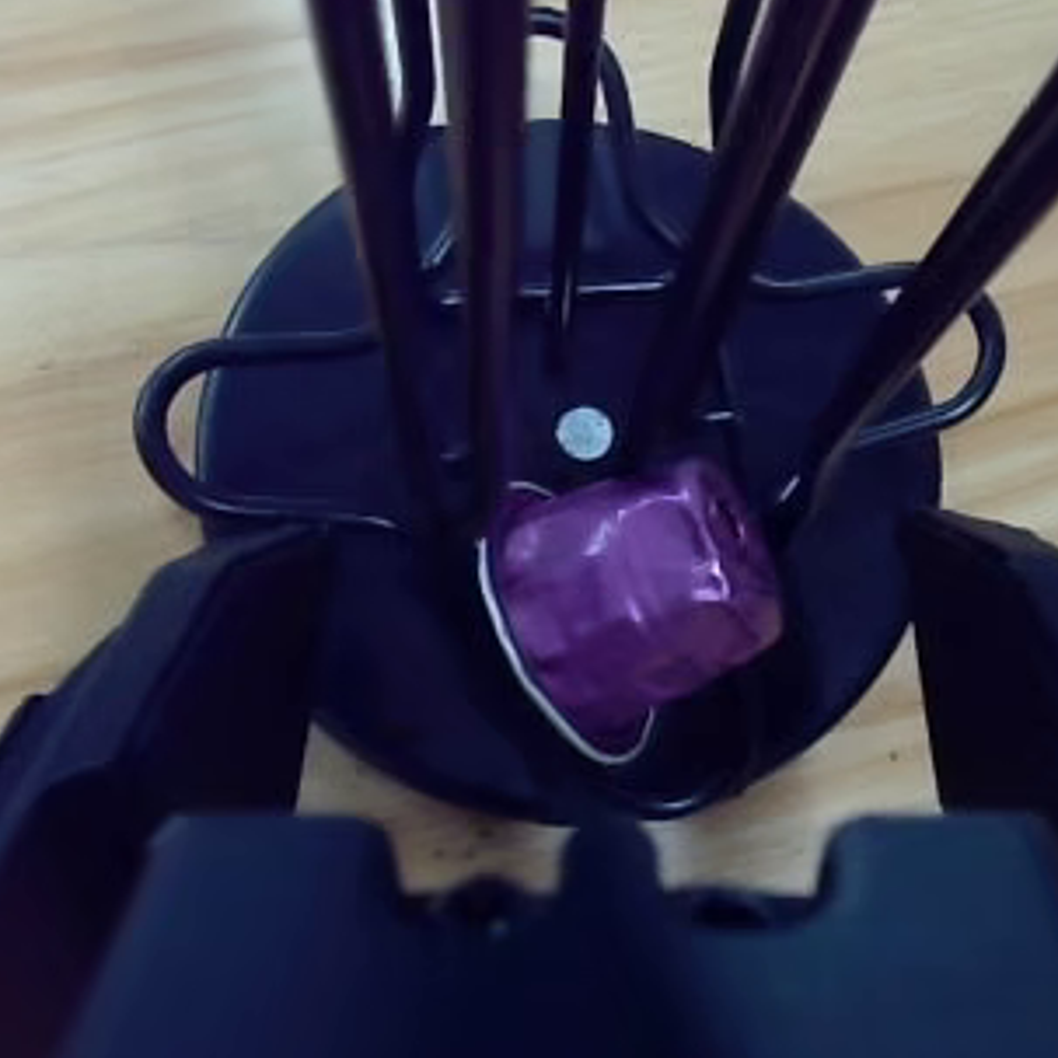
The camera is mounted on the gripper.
The real-world width of the purple capsule is close to 1.2 inches.
